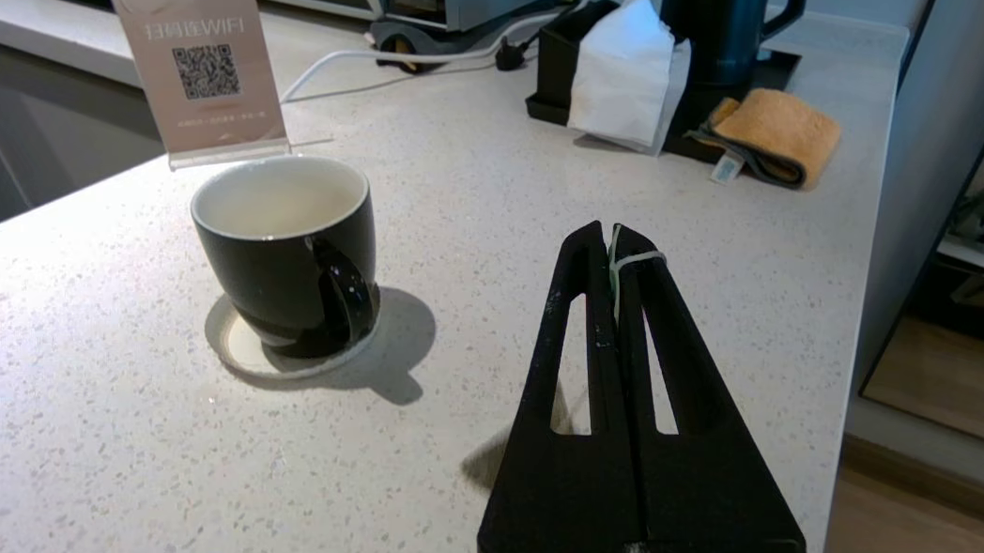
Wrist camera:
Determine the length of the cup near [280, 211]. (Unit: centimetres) It's about 11.7 centimeters long.
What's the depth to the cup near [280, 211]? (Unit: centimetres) The cup near [280, 211] sits about 36.2 centimeters away.
